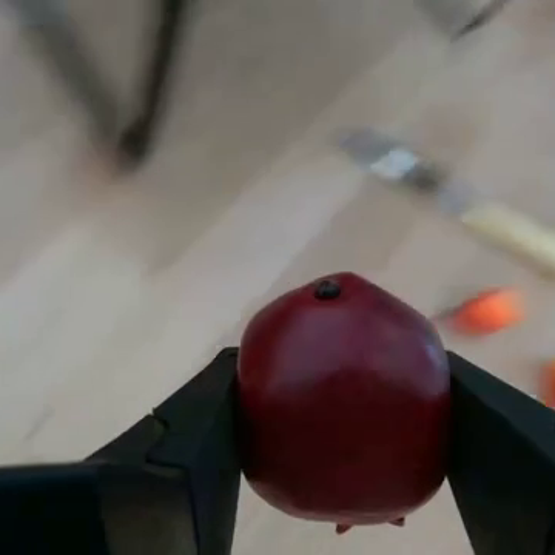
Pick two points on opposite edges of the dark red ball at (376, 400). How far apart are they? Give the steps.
Physical span ≈ 3.7 cm
Endpoints: (240, 404), (451, 399)
Span in pixels = √((451 - 240)² + (404 - 399)²) = 211 px
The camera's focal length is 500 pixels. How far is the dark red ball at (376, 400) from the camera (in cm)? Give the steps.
Distance from the camera = focal length × physical span / span in pixels = 500 × 3.7 / 211 = 8.8 cm
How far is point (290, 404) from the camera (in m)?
0.083
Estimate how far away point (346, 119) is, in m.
0.332
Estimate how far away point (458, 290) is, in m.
0.326
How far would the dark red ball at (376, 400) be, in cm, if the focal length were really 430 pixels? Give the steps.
Distance from the camera = focal length × physical span / span in pixels = 430 × 3.7 / 211 = 7.5 cm
